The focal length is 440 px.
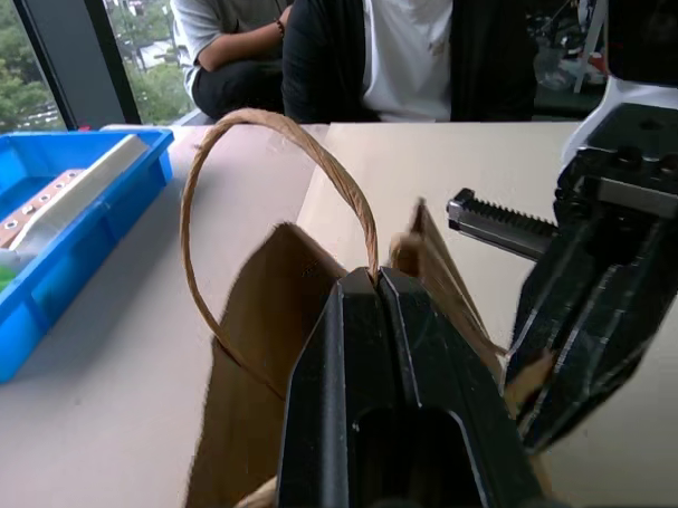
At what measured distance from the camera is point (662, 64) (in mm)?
116

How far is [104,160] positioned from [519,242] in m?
0.41

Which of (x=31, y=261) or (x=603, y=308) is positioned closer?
(x=603, y=308)

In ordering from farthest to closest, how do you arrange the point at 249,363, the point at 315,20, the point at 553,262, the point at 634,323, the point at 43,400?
the point at 315,20 → the point at 43,400 → the point at 249,363 → the point at 553,262 → the point at 634,323

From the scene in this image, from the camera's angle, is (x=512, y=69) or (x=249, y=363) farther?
(x=512, y=69)

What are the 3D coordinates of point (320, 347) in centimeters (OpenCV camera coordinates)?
(-0.3, 1.5, 7.1)

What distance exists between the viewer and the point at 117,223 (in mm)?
424

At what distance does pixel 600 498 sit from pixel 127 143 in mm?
492

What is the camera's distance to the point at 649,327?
9.9cm

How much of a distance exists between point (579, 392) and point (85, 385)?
308 mm

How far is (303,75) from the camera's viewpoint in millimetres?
840

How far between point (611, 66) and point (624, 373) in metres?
0.08

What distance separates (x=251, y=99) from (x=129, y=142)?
0.60 meters

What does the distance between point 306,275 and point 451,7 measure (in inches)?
32.46

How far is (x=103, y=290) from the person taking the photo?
37.4cm

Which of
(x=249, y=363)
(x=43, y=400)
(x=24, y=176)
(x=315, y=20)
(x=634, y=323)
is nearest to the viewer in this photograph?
(x=634, y=323)

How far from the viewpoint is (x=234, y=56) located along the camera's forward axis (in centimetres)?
101.6

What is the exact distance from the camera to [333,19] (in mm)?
809

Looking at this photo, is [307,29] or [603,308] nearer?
[603,308]

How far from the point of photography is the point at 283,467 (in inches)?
2.28

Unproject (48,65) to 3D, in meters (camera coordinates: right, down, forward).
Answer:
(-0.648, -0.422, 0.984)

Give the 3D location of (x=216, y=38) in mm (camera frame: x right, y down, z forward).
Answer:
(-278, -488, 1003)

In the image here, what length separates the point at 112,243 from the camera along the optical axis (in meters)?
0.42
